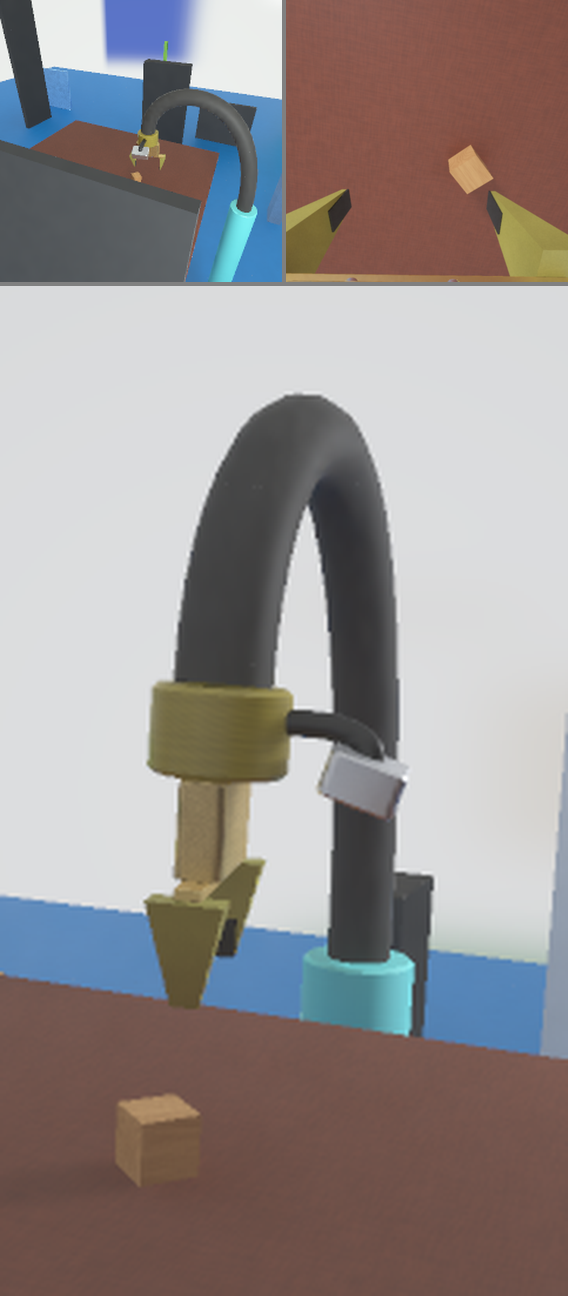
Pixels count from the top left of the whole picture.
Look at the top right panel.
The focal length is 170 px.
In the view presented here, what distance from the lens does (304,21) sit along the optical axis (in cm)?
16.7

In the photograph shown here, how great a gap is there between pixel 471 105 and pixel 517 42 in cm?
7.1

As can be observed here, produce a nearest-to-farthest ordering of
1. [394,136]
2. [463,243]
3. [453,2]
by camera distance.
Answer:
[453,2], [394,136], [463,243]

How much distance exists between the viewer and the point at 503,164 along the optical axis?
7.73 inches

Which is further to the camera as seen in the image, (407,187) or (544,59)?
(407,187)

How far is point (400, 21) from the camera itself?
0.161 metres

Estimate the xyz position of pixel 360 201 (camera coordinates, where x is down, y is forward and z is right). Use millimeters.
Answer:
(80, 227, -87)

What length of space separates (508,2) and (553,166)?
0.576 ft

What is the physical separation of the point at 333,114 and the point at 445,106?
0.124m

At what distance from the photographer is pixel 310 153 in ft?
0.689

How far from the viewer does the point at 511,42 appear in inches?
6.23

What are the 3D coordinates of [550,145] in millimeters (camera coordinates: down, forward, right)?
(6, 186, 139)

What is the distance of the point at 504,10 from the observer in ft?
0.496

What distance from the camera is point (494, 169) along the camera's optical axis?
7.84 inches

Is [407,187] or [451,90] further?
[407,187]

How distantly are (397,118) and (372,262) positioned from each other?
22.3 cm

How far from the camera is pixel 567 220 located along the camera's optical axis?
0.213m
